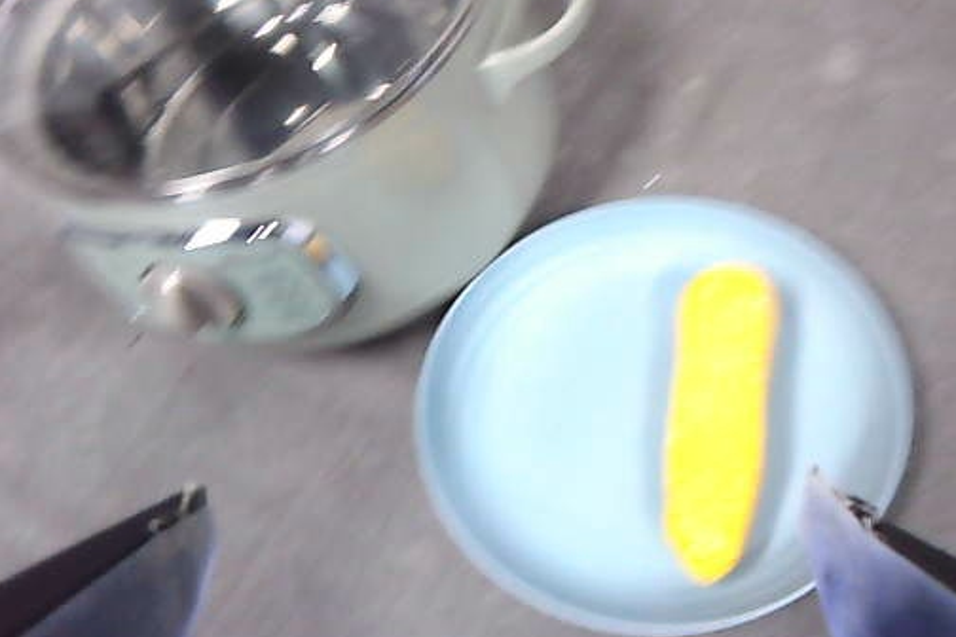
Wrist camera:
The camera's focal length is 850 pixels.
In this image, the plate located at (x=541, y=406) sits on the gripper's right.
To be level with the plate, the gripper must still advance 9 in.
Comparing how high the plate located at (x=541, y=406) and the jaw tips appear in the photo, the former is higher.
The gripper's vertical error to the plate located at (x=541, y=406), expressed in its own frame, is 4 in down.
